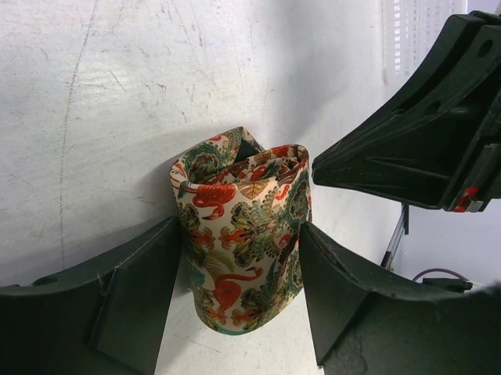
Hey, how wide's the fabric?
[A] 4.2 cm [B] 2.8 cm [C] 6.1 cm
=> C
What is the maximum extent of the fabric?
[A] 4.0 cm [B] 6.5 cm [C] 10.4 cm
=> C
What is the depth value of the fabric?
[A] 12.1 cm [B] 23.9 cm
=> A
